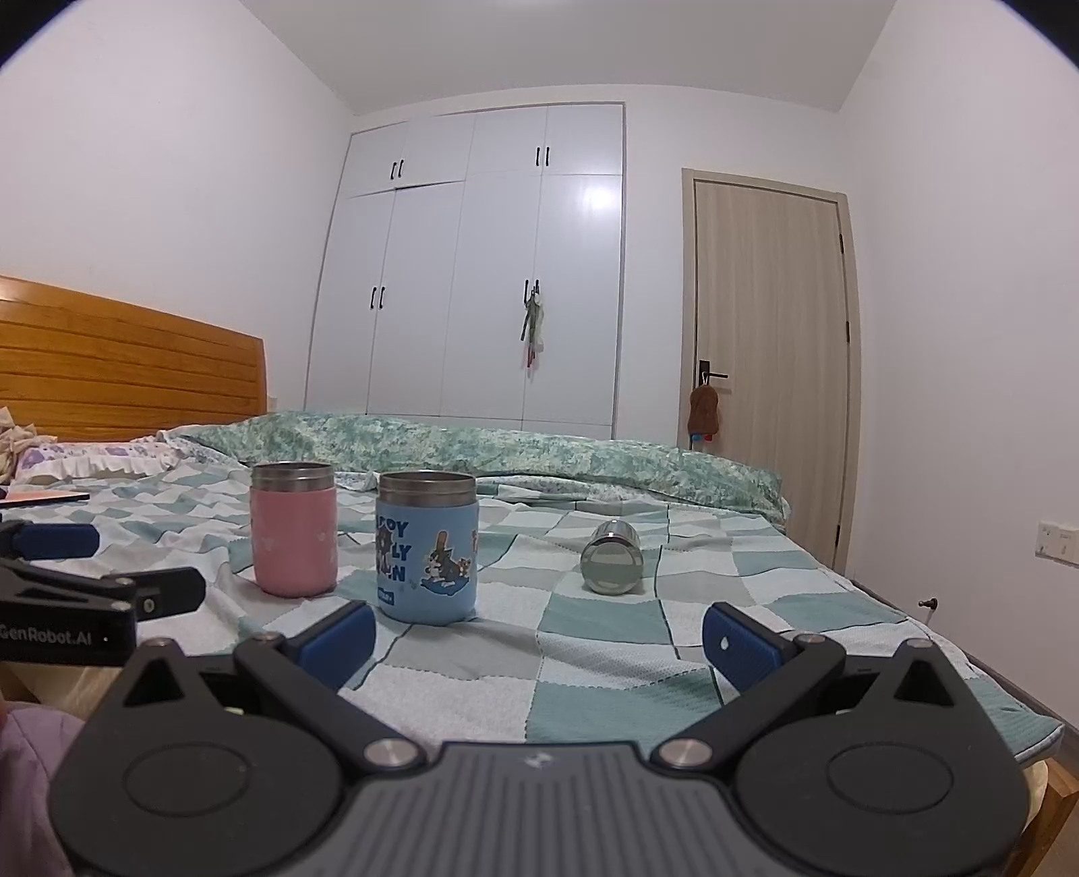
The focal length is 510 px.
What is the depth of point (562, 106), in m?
2.30
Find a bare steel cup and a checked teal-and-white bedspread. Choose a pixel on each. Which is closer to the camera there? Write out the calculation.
Bare steel cup: pixel (611, 558), depth ≈ 51.0 cm
Checked teal-and-white bedspread: pixel (607, 682), depth ≈ 28.4 cm
Comparison: 28.4 < 51.0
Closer to the camera: checked teal-and-white bedspread
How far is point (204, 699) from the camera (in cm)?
6.0
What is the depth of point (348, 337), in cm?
259.0
